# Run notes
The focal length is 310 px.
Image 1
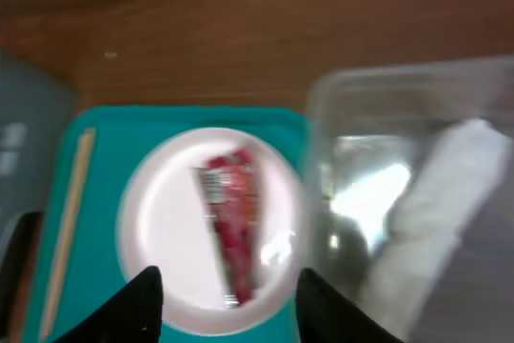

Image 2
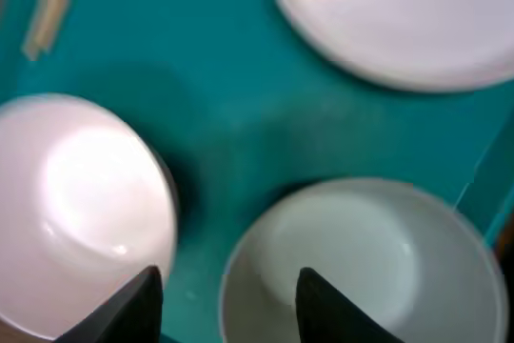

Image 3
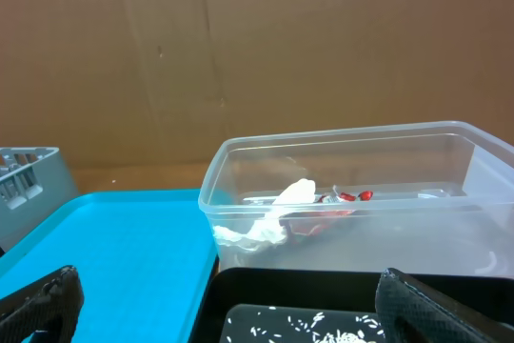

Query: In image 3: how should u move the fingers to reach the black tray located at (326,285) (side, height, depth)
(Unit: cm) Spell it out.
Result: Right nine centimetres; down fourteen centimetres; forward fourteen centimetres
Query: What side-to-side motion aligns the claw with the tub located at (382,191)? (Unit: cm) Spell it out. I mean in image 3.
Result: Right twenty-two centimetres
